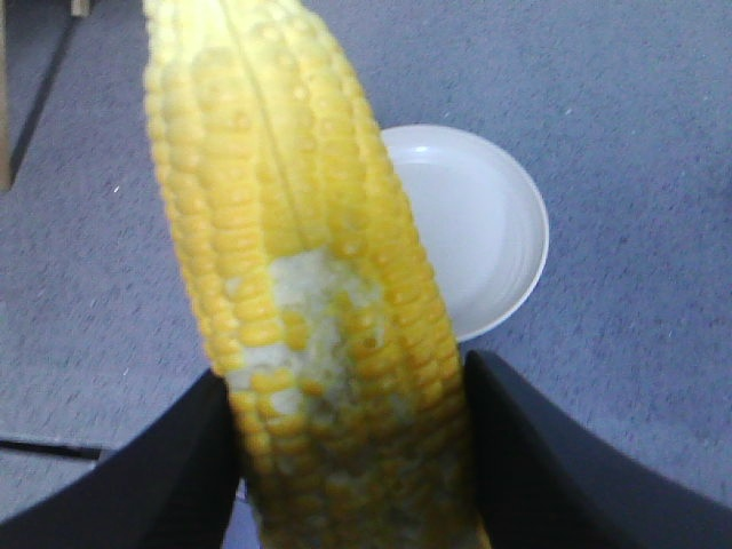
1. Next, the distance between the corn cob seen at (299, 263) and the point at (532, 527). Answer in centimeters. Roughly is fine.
About 5 centimeters
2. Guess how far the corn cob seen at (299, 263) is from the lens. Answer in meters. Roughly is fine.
About 0.09 meters
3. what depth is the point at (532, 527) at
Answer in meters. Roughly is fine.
About 0.08 meters
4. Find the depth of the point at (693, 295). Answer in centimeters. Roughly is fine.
About 42 centimeters
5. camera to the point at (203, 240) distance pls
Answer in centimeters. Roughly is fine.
About 9 centimeters
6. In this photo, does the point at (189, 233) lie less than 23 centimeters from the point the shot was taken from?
Yes
